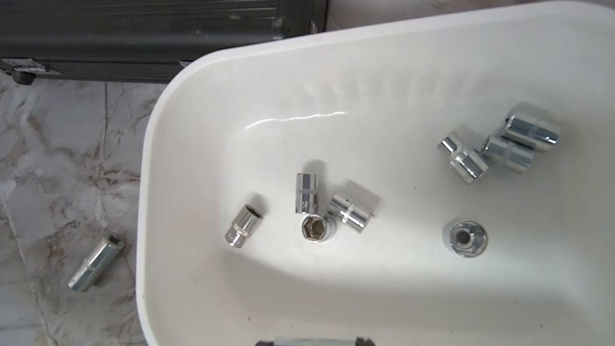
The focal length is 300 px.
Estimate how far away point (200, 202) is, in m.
0.195
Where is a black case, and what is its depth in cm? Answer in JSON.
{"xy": [63, 2], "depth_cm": 19.6}
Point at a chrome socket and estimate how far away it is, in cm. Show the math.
Location: (247, 218)
Endpoints: (229, 245), (255, 209)
Size in pixels = √((255 − 229)² + (245 − 209)²) = 44 px
Physical size ≈ 2.9 cm
Distance = focal length × physical size / size in pixels = 300 × 2.9 / 44 = 19.8 cm
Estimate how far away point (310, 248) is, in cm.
20.1
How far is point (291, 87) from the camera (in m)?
0.183
